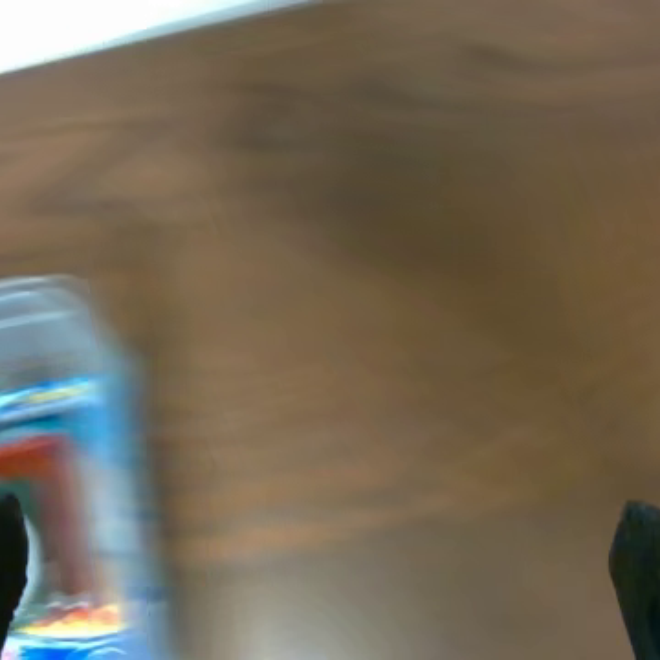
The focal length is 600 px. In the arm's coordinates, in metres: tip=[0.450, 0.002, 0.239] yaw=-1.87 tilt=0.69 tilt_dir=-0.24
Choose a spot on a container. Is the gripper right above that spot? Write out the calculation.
Container: pixel (22, 402)
Spot straight below the gripper: (338, 501)
Offset right in the image ≈ -0.174 m
Offset up in the image ≈ 0.051 m
Image right, in the arm's axes = (cos(yaw), sin(yaw)) = (cos(-1.87), sin(-1.87)) = (-0.295, -0.956)
Image up, in the arm's axes = (-sin(yaw), cos(yaw)) = (0.956, -0.295)
Move = offset right × image right + offset up × image up = -0.174 × (-0.295, -0.956) + 0.051 × (0.956, -0.295) = (0.100, 0.151) m
Target = tip + move = (0.450, 0.002) + (0.100, 0.151) = (0.550, 0.153) m
Length of the move = √(0.100² + 0.151²) = 0.181 m
Lined up (within 0.02 m)? 0.181 ≥ 0.02, so no
